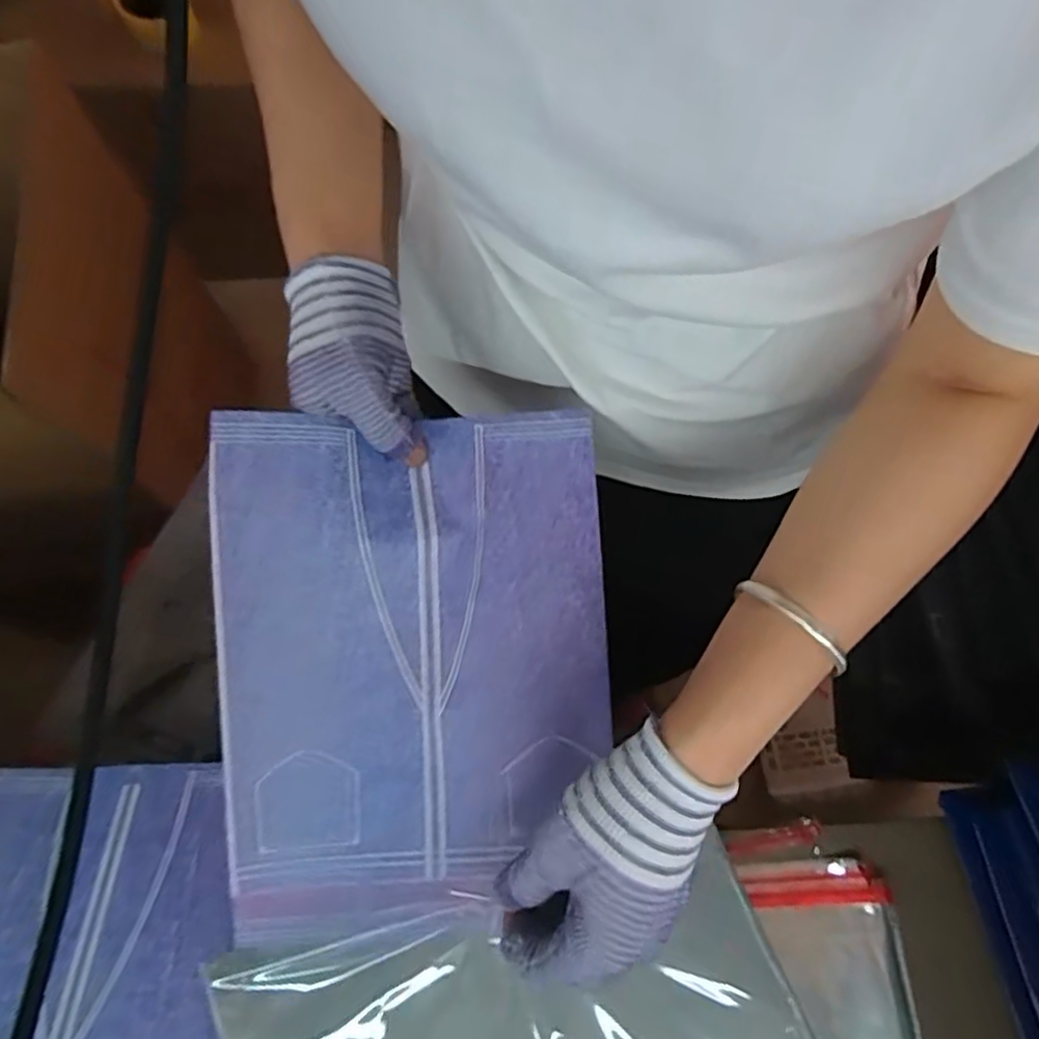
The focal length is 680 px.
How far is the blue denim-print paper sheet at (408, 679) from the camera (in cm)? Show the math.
Edge pixels: (337, 421), (337, 936)
Real size: about 28.1 cm
Size in the image = 936 - 421 = 515 px
Distance = focal length * real size / size in the image = 680 * 28.1 / 515 = 37.1 cm
